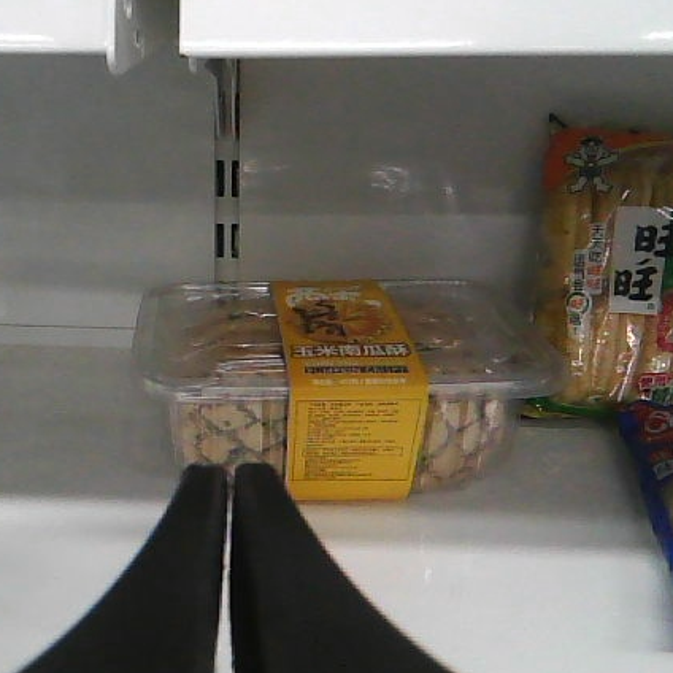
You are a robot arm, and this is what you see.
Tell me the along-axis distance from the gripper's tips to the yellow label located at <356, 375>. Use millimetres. 285mm
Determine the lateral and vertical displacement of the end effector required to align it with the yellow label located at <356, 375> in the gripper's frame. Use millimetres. Right 70mm, down 107mm
